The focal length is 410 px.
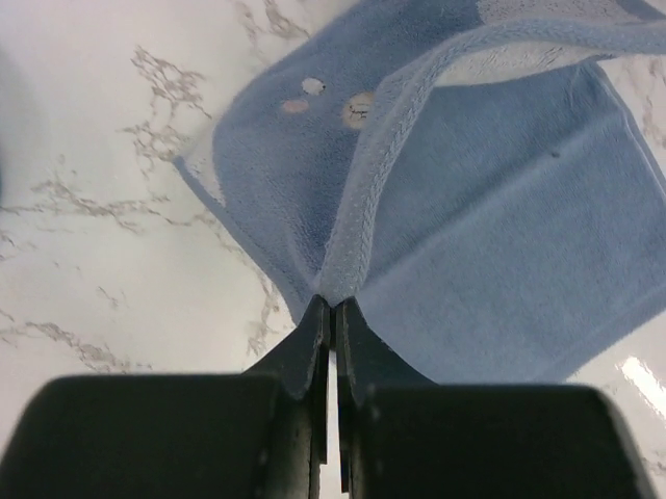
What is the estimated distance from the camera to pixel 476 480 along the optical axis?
2.9cm

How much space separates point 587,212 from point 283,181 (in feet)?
0.64

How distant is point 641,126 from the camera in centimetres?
26.0

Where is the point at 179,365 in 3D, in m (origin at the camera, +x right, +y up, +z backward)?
(-0.113, -0.081, -0.288)

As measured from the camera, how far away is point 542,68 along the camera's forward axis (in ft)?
0.76

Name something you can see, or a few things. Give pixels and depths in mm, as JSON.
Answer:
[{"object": "towel", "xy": [500, 261], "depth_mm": 267}]

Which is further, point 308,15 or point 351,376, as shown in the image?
point 308,15

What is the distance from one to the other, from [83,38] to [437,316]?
293mm

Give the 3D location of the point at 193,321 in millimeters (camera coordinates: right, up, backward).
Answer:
(-102, -49, -283)

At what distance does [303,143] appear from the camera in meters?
0.25

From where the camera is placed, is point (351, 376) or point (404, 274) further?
point (404, 274)

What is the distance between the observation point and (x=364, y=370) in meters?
0.08

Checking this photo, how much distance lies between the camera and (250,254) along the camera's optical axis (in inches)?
10.80

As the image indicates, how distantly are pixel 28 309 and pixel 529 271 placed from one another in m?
0.35

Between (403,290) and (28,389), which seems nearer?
(403,290)

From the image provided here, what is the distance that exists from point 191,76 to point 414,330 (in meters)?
0.22

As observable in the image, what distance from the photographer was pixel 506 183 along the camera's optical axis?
0.847ft

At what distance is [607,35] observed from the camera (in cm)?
21.0
